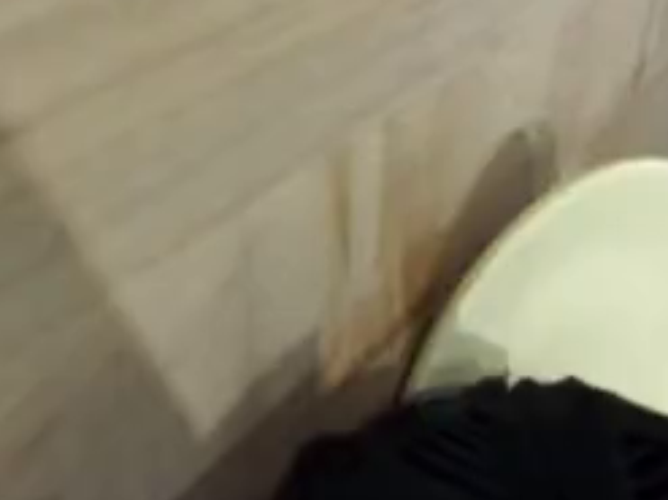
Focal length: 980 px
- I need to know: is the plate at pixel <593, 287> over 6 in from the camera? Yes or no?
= yes
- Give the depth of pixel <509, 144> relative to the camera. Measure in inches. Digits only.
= 8.0
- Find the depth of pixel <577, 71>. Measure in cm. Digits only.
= 24.5
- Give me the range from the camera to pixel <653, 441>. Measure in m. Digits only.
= 0.167
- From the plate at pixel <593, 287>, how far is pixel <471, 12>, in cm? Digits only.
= 6.8
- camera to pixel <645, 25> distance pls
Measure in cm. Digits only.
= 30.6
